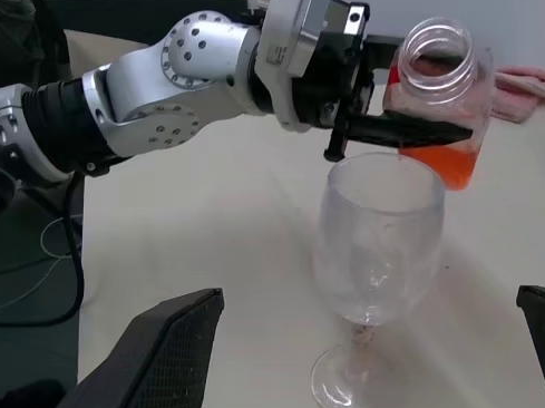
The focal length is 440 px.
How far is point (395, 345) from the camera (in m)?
0.347
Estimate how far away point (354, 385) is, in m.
0.317
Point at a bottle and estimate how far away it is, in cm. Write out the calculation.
Location: (440, 79)
Edges: (388, 85), (488, 116)
Size in pixels = √((488 − 388)² + (116 − 85)²) = 105 px
True size ≈ 6.0 cm
Depth = focal length × true size ÷ size in pixels = 440 × 6.0 ÷ 105 = 25.1 cm
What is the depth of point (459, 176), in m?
0.293
